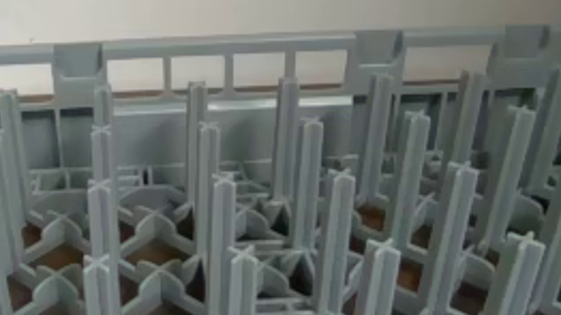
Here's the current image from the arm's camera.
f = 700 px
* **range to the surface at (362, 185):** 446 mm
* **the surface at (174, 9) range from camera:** 596 mm
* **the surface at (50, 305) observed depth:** 335 mm
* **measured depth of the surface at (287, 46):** 452 mm
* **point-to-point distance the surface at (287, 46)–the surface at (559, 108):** 173 mm
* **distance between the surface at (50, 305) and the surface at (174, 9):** 331 mm
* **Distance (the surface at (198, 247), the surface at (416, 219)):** 132 mm
